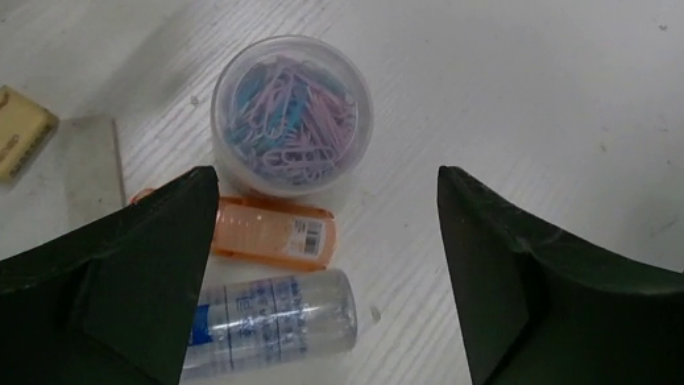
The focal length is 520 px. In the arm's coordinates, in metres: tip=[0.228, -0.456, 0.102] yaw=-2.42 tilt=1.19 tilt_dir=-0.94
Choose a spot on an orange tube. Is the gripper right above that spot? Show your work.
Orange tube: pixel (272, 232)
Where the gripper would land: (303, 195)
Error right in the image ≈ -0.008 m
Error up in the image ≈ -0.010 m
Image right, in the arm's axes = (cos(yaw), sin(yaw)) = (cos(-2.42), sin(-2.42)) = (-0.751, -0.661)
Image up, in the arm's axes = (-sin(yaw), cos(yaw)) = (0.661, -0.751)
Move = error right × image right + error up × image up = -0.008 × (-0.751, -0.661) + (-0.010) × (0.661, -0.751) = (-0.001, 0.013) m
New position = tip + move = (0.228, -0.456) + (-0.001, 0.013) = (0.227, -0.443) m
Length of the move = √((-0.001)² + 0.013²) = 0.013 m
Lined up (within 0.02 m)? 0.013 < 0.02, so yes
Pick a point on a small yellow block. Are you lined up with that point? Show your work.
Small yellow block: pixel (4, 135)
Where the gripper would land: (303, 195)
Error right in the image ≈ -0.113 m
Error up in the image ≈ 0.025 m
Image right, in the arm's axes = (cos(yaw), sin(yaw)) = (cos(-2.42), sin(-2.42)) = (-0.751, -0.661)
Image up, in the arm's axes = (-sin(yaw), cos(yaw)) = (0.661, -0.751)
Move = error right × image right + error up × image up = -0.113 × (-0.751, -0.661) + 0.025 × (0.661, -0.751) = (0.101, 0.056) m
New position = tip + move = (0.228, -0.456) + (0.101, 0.056) = (0.329, -0.400) m
Length of the move = √(0.101² + 0.056²) = 0.115 m
Lined up (within 0.02 m)? 0.115 ≥ 0.02, so no
